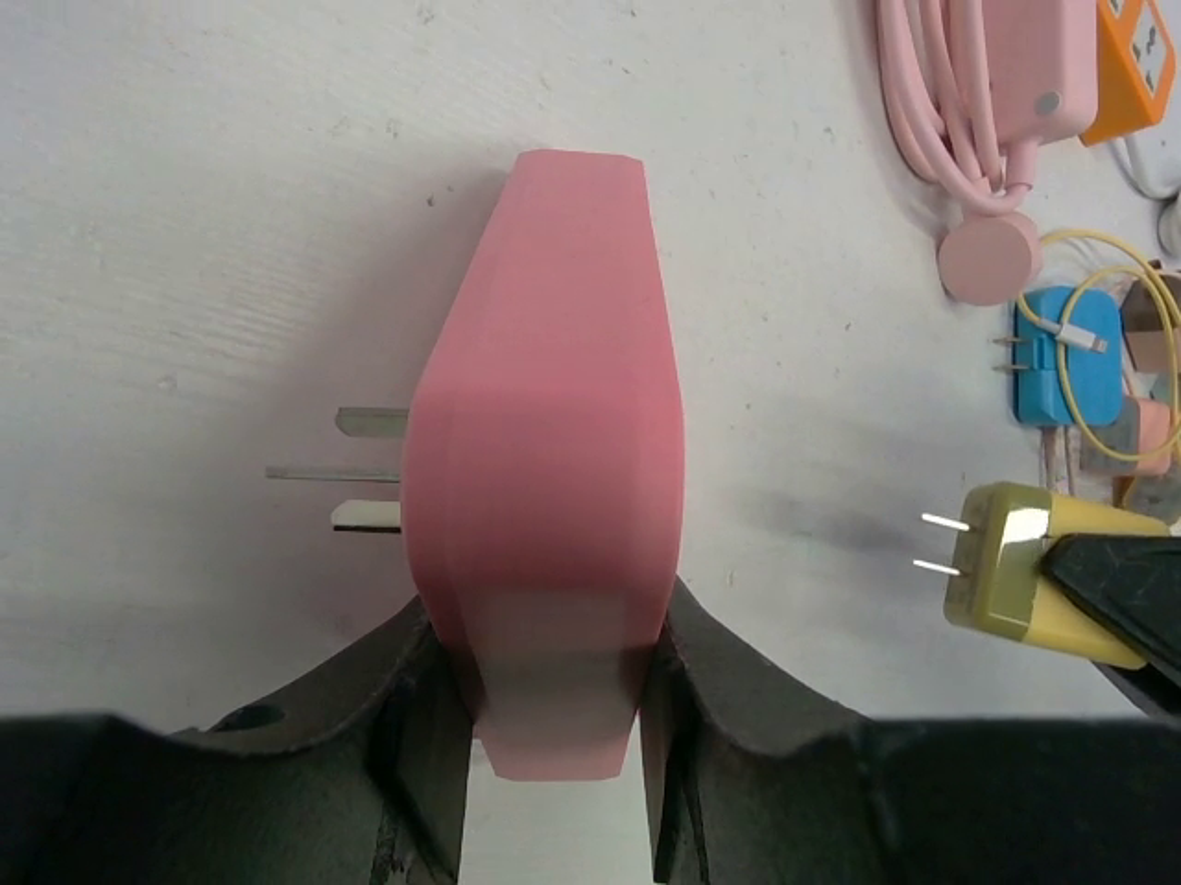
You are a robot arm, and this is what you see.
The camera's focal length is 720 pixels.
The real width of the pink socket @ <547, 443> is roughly 0.030 m.
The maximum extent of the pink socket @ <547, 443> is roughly 0.132 m.
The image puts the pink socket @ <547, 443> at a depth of 0.076 m.
